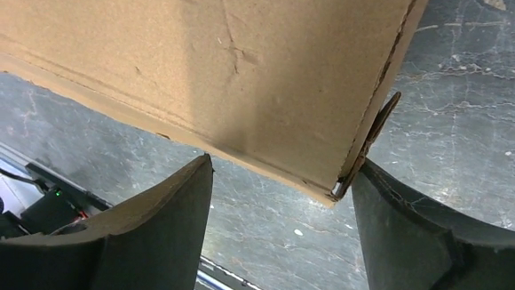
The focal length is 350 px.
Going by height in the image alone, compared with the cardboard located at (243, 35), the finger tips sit lower.
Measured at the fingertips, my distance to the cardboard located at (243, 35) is 6 centimeters.
